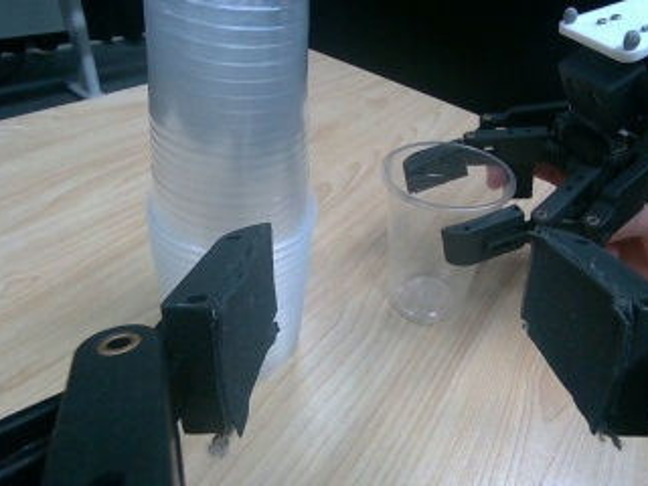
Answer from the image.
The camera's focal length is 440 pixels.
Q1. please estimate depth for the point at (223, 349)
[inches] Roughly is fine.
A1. Roughly 3 inches

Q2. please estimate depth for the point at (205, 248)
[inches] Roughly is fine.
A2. Roughly 7 inches

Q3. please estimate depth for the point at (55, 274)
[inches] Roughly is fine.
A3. Roughly 11 inches

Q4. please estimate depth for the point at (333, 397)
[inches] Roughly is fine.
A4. Roughly 9 inches

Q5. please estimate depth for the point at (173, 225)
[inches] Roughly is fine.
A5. Roughly 7 inches

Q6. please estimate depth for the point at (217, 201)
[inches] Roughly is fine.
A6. Roughly 6 inches

